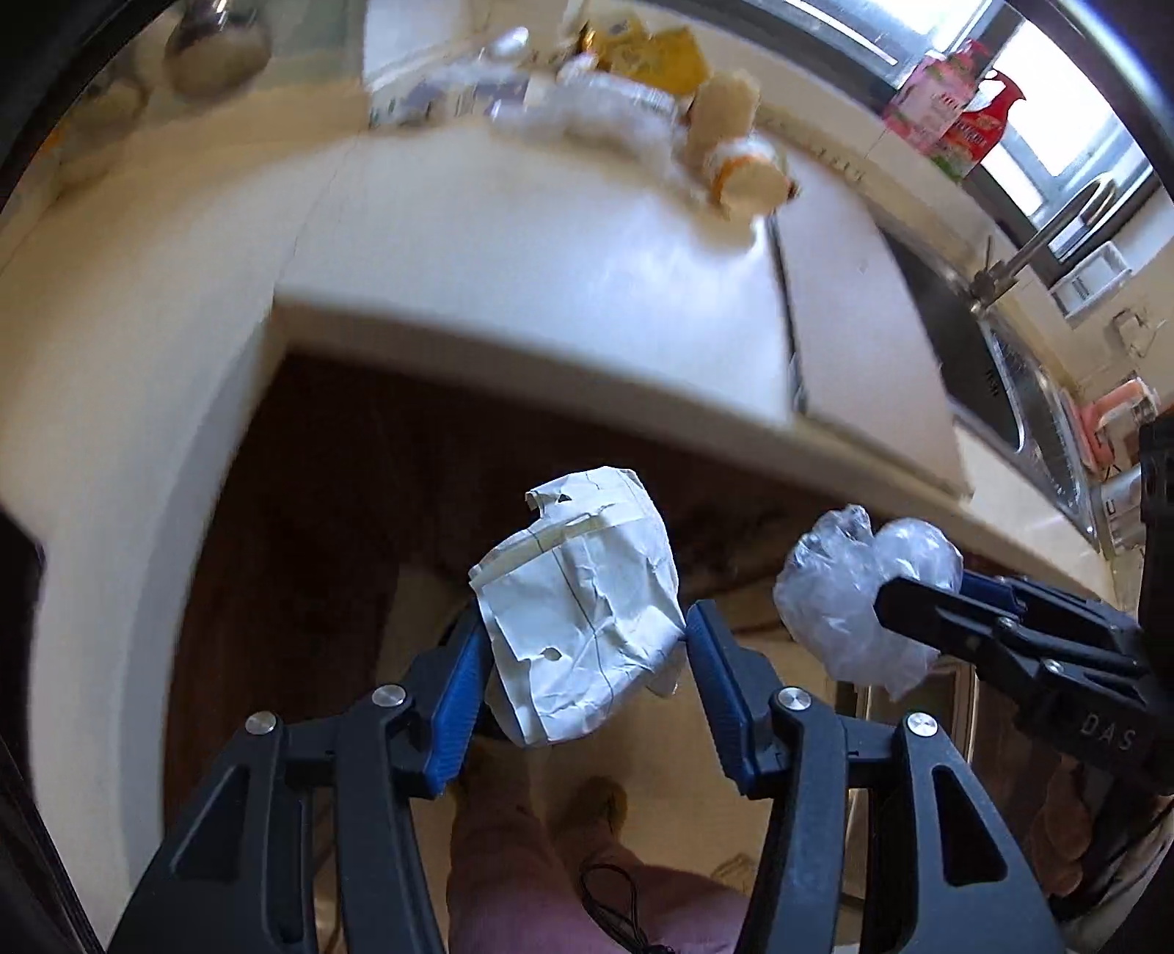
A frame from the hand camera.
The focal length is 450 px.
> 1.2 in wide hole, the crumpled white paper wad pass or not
nope
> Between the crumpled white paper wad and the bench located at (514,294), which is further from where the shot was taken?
the bench
